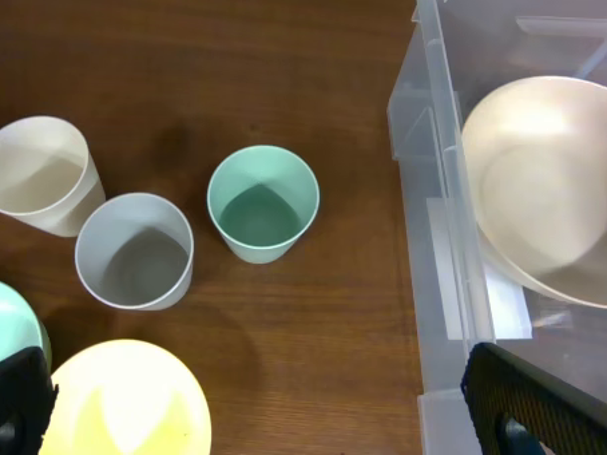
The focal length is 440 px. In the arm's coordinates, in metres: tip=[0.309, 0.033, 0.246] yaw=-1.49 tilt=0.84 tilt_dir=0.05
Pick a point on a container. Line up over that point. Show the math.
Container: at (507, 27)
Where the gripper would land: (250, 385)
Offset right in the picture: about 0.206 m
Offset up in the picture: about 0.274 m
Picture right, in the arm's axes = (cos(yaw), sin(yaw)) = (cos(-1.49), sin(-1.49)) = (0.081, -0.997)
Picture up, in the arm's axes = (-sin(yaw), cos(yaw)) = (0.997, 0.081)
Move = offset right * picture right + offset up * picture up = 0.206 * (0.081, -0.997) + 0.274 * (0.997, 0.081) = (0.290, -0.183) m
Goal = tip + move = (0.309, 0.033) + (0.290, -0.183) = (0.599, -0.150) m
Length of the move = sqrt(0.290^2 + (-0.183)^2) = 0.343 m
Lined up before the move (within 0.02 m)? 0.343 >= 0.02, so no
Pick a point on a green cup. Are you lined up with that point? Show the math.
Green cup: at (264, 186)
Where the gripper would land: (250, 385)
Offset right in the picture: about 0.009 m
Offset up in the picture: about 0.155 m
Picture right, in the arm's axes = (cos(yaw), sin(yaw)) = (cos(-1.49), sin(-1.49)) = (0.081, -0.997)
Picture up, in the arm's axes = (-sin(yaw), cos(yaw)) = (0.997, 0.081)
Move = offset right * picture right + offset up * picture up = 0.009 * (0.081, -0.997) + 0.155 * (0.997, 0.081) = (0.155, 0.004) m
Goal = tip + move = (0.309, 0.033) + (0.155, 0.004) = (0.464, 0.037) m
Length of the move = sqrt(0.155^2 + 0.004^2) = 0.155 m
Lined up (within 0.02 m)? 0.155 >= 0.02, so no
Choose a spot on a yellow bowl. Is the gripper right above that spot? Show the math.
Yellow bowl: at (130, 408)
Where the gripper would land: (250, 385)
Offset right in the picture: about -0.090 m
Offset up in the picture: about -0.018 m
Picture right, in the arm's axes = (cos(yaw), sin(yaw)) = (cos(-1.49), sin(-1.49)) = (0.081, -0.997)
Picture up, in the arm's axes = (-sin(yaw), cos(yaw)) = (0.997, 0.081)
Move = offset right * picture right + offset up * picture up = -0.090 * (0.081, -0.997) + (-0.018) * (0.997, 0.081) = (-0.025, 0.088) m
Goal = tip + move = (0.309, 0.033) + (-0.025, 0.088) = (0.284, 0.121) m
Length of the move = sqrt((-0.025)^2 + 0.088^2) = 0.091 m
Lined up (within 0.02 m)? 0.091 >= 0.02, so no
